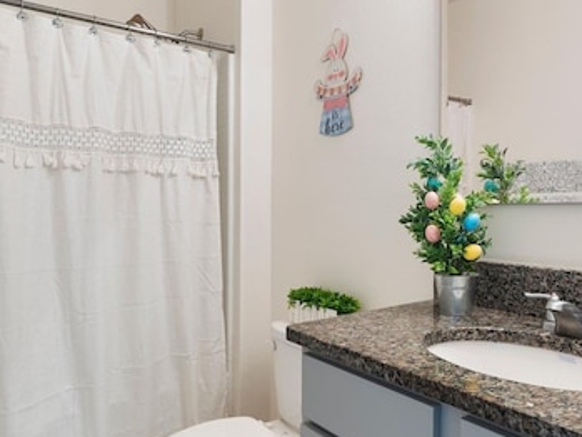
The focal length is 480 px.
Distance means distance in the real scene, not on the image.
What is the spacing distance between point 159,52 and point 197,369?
52.4 inches

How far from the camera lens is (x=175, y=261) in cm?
203

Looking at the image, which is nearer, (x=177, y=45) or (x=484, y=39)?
(x=484, y=39)

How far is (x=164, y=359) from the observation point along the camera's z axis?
6.59 ft

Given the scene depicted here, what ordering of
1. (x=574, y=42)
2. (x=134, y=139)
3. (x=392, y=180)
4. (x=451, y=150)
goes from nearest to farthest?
(x=574, y=42) < (x=451, y=150) < (x=392, y=180) < (x=134, y=139)

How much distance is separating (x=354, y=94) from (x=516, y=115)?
619mm

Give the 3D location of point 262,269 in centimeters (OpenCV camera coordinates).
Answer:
(-12, 23, 217)

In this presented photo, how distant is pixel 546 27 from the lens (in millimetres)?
1141

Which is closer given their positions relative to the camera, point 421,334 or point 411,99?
point 421,334

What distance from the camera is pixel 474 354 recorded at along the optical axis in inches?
40.3

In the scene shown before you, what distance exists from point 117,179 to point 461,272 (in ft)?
4.44

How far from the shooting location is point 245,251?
2130 mm

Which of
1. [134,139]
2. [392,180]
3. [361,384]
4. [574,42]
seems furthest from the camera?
[134,139]

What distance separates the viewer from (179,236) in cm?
203

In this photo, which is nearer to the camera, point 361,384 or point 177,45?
point 361,384

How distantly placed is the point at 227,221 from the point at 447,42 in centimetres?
122

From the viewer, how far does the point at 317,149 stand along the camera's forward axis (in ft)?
6.13

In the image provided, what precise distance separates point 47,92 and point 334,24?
107cm

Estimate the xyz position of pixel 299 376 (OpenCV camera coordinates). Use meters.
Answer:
(0.03, 0.54, 1.66)

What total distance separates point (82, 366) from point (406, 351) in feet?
4.65

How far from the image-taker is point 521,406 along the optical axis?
24.9 inches

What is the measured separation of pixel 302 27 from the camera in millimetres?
1948

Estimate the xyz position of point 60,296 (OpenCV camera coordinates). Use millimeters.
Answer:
(-838, 283, 1814)
